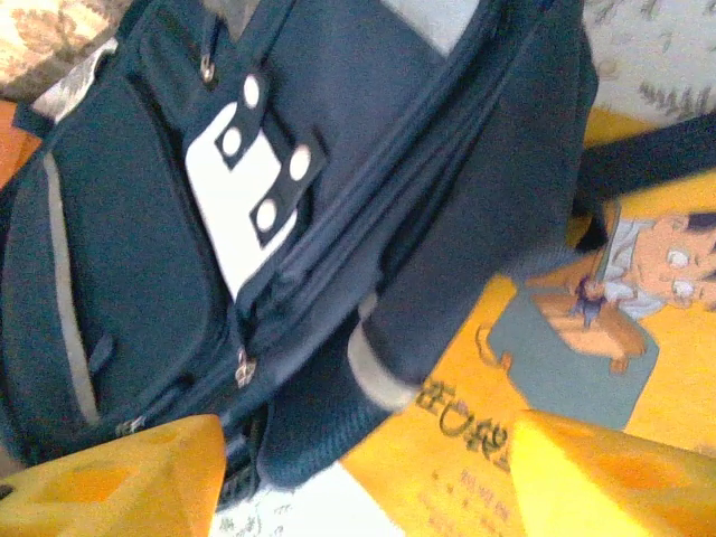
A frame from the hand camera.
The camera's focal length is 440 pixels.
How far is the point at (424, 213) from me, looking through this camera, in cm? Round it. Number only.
17
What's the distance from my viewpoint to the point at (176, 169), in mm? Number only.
268
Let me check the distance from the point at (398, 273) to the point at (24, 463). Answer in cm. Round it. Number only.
27
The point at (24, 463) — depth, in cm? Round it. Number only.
26
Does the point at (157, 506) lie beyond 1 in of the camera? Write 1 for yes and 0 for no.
1
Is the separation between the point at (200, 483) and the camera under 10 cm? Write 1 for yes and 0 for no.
1
